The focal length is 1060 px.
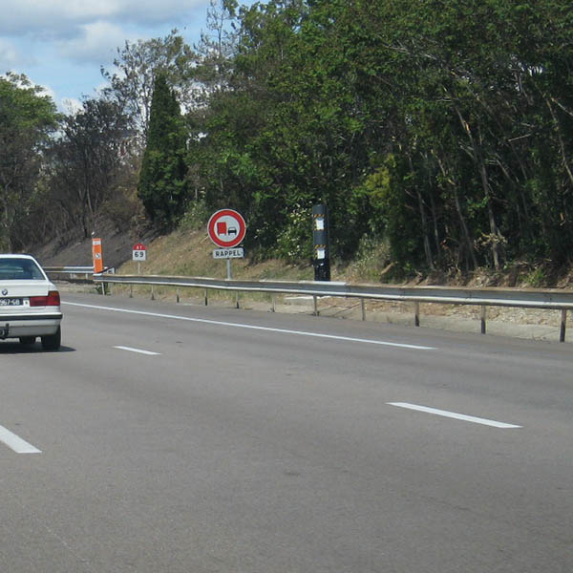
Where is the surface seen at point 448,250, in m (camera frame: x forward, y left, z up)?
(32.78, -4.99, 1.10)

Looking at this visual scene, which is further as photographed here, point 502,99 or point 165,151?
point 165,151

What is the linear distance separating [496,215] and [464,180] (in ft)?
4.74

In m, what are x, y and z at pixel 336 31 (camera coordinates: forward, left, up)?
(32.06, -1.51, 7.70)

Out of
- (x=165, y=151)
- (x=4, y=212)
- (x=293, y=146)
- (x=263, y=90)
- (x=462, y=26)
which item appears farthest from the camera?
(x=4, y=212)

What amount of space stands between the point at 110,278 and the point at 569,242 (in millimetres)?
18552

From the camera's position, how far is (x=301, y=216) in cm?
4291

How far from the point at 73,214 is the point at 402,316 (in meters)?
53.2

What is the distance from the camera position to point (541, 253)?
28.6 meters

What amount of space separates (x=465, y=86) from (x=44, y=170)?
51.8 metres

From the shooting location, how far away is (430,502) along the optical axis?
6.46 meters

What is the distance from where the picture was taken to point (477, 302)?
805 inches

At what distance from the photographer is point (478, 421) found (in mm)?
9648

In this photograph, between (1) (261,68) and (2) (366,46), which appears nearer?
(2) (366,46)

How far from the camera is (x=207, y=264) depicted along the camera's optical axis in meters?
52.3

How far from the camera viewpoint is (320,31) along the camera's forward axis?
3594 cm

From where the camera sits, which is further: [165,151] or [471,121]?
[165,151]

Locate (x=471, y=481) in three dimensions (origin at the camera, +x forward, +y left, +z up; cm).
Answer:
(704, -122, -129)

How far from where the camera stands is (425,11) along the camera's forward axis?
86.7 ft

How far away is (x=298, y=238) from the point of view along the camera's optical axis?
43.3 metres

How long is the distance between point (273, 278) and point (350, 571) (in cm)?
3889

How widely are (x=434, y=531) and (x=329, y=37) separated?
30.0 meters

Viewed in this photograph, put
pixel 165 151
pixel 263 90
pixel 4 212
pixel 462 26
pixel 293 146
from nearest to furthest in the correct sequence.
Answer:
1. pixel 462 26
2. pixel 293 146
3. pixel 263 90
4. pixel 165 151
5. pixel 4 212
